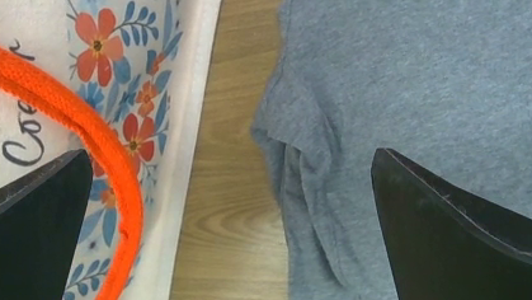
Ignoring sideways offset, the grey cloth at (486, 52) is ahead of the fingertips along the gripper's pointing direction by 121mm.
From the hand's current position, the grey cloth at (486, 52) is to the right.
